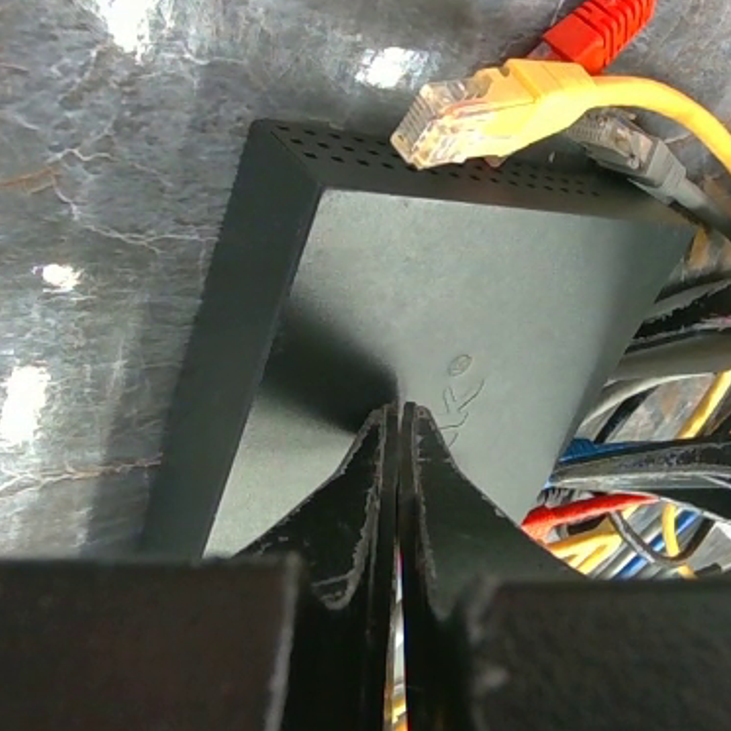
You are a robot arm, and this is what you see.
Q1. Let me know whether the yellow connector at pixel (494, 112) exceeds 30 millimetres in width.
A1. no

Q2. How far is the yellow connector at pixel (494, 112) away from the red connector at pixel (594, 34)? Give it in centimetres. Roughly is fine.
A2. 3

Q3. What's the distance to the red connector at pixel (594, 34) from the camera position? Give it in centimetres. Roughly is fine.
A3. 14

